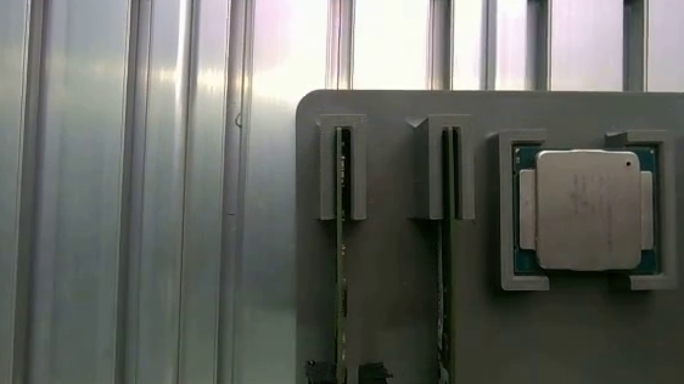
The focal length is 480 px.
[request] What would you say the width of the square silver processor at (x=588, y=190) is (inches)?
[reply] around 1.5 in
